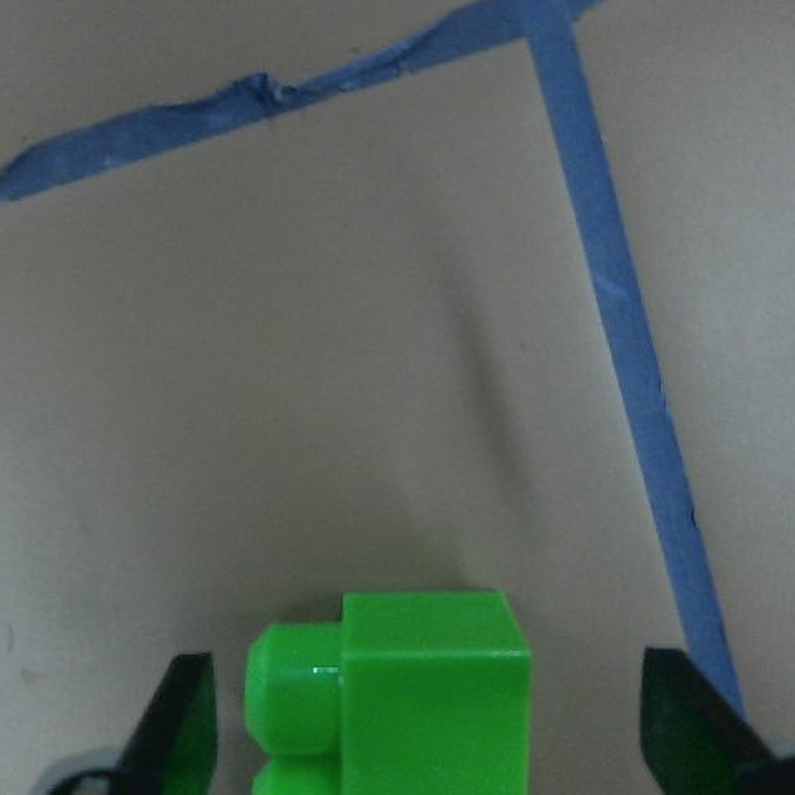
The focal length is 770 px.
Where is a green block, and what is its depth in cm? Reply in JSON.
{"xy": [395, 699], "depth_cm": 15.2}
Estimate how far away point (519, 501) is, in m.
0.181
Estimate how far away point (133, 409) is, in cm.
17.5
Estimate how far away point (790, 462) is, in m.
0.181
